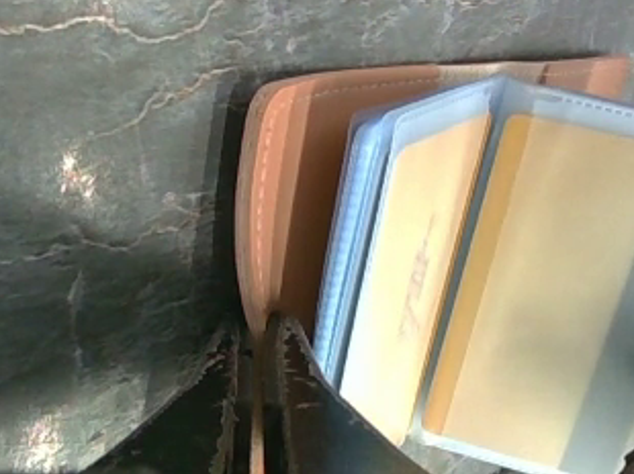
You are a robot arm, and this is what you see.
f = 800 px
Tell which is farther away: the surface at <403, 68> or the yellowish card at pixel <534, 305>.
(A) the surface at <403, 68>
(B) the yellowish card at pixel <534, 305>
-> B
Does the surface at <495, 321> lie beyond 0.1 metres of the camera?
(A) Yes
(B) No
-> A
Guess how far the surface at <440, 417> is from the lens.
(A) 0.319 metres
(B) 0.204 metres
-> B
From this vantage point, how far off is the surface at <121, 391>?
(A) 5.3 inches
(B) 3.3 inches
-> A
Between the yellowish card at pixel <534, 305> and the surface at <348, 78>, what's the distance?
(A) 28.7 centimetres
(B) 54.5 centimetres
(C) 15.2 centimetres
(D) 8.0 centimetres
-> D
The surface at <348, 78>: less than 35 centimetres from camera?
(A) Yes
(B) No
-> A
